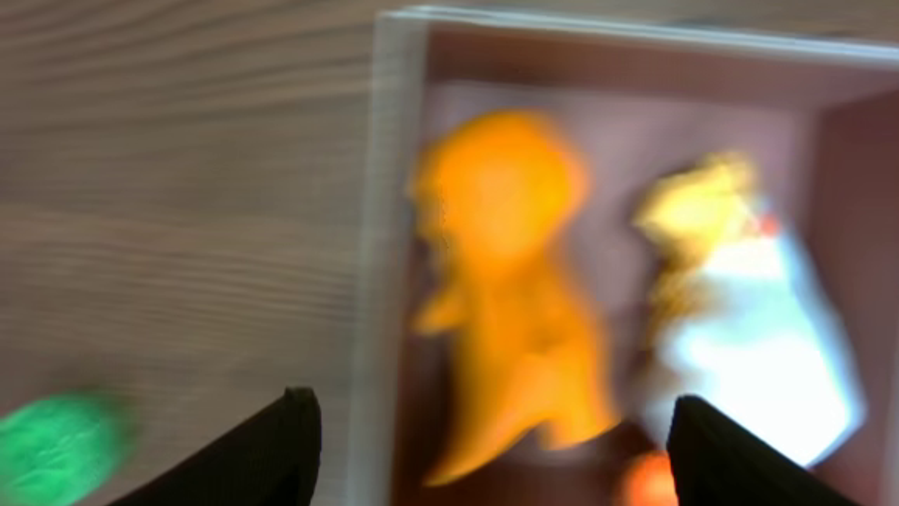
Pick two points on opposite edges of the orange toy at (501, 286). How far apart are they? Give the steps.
Physical size ≈ 12.7 cm
Endpoints: (480, 118), (521, 436)
Apparent size = sqrt((521 - 480)^2 + (436 - 118)^2) = 321 px
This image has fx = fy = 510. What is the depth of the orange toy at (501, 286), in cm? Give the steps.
Distance from the camera = focal length * physical size / apparent size = 510 * 12.7 / 321 = 20.2 cm
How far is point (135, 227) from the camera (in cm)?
24.8
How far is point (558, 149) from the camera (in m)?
0.200
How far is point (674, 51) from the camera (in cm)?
17.3
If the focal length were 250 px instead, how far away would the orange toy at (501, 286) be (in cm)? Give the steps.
Distance from the camera = focal length * physical size / apparent size = 250 * 12.7 / 321 = 9.9 cm
